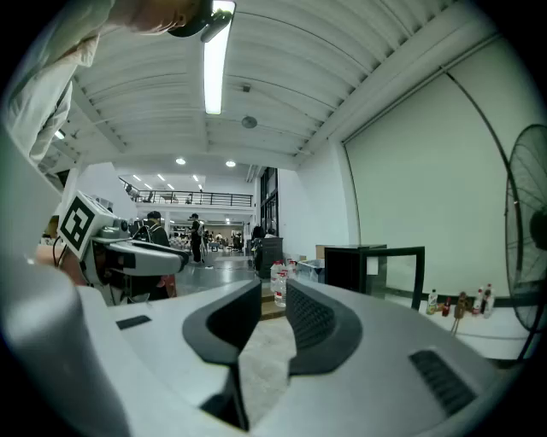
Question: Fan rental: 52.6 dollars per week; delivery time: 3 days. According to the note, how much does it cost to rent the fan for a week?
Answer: 52.6 dollars

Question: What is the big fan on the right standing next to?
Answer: The large pale wall panel

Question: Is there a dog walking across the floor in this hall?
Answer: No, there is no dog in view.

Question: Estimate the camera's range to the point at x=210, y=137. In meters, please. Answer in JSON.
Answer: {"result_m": 1.96}

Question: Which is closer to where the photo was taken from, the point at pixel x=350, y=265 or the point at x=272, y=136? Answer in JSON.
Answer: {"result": "point at pixel x=350, y=265"}

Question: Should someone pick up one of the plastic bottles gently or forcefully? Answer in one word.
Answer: Gently

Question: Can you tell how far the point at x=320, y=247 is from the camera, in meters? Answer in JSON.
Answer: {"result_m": 1.93}

